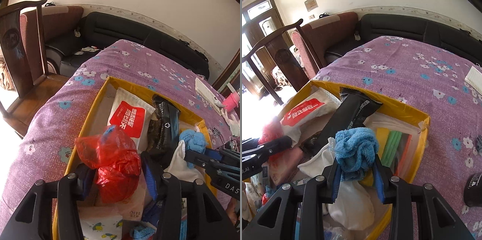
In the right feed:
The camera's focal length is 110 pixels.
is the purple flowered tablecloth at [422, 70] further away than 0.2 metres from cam Yep
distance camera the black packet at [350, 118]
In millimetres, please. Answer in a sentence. From where the picture was taken, the black packet at [350, 118] is about 147 millimetres away.
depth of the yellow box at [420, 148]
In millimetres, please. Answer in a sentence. Looking through the camera, the yellow box at [420, 148] is about 113 millimetres away.
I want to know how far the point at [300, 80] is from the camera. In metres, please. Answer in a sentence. Along the camera's viewing axis, the point at [300, 80] is 0.625 metres out.
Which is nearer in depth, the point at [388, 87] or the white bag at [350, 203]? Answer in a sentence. Of the point at [388, 87] and the white bag at [350, 203], the camera is closer to the white bag at [350, 203].
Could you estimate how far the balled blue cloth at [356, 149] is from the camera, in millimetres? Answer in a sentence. The estimated depth of the balled blue cloth at [356, 149] from the camera is 98 millimetres.
